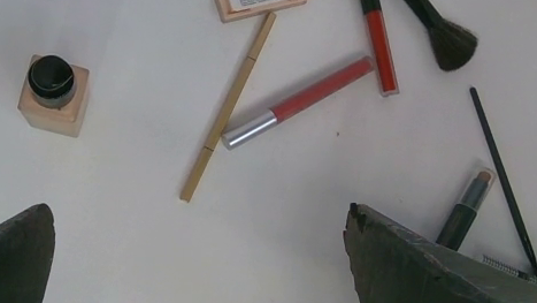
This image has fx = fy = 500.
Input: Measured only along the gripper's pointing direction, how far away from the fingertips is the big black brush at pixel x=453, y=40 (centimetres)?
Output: 23.4 centimetres from the fingertips.
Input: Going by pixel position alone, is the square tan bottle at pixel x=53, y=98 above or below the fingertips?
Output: The square tan bottle at pixel x=53, y=98 appears above the fingertips in the image.
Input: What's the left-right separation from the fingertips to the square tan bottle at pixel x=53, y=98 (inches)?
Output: It comes to 2.9 inches to the left.
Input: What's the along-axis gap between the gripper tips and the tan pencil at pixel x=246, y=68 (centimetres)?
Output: Roughly 19.7 centimetres.
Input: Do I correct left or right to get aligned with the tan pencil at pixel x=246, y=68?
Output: It's right for the tan pencil at pixel x=246, y=68.
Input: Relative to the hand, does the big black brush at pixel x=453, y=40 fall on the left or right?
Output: From what I can see, right.
